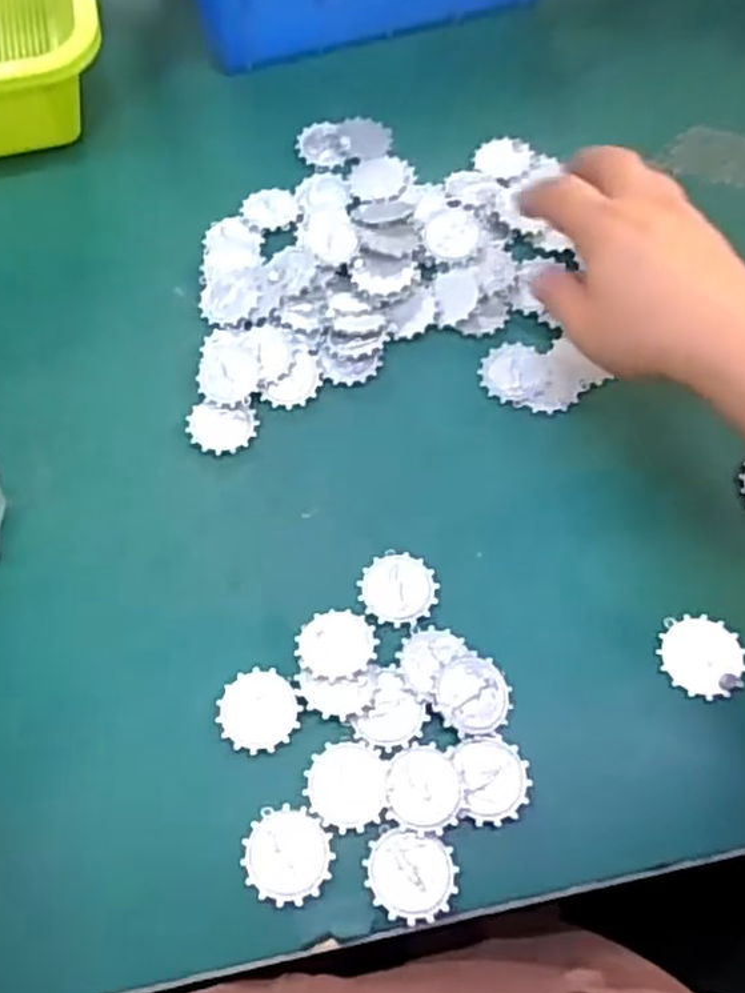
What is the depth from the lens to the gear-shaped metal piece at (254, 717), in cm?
35.0
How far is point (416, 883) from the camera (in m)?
0.32
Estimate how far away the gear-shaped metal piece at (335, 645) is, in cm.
36.0
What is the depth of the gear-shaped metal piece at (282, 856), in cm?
32.4
